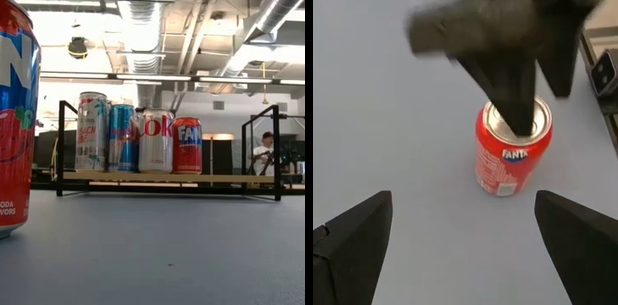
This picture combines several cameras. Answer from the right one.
I need to line up with the red strawberry soda can at [511, 150]. How far sideways?
Answer:
0.047 m to the right, approximately.
How far must the end effector move forward until its tips are level with the red strawberry soda can at [511, 150]?
Answer:
About 0.107 m.
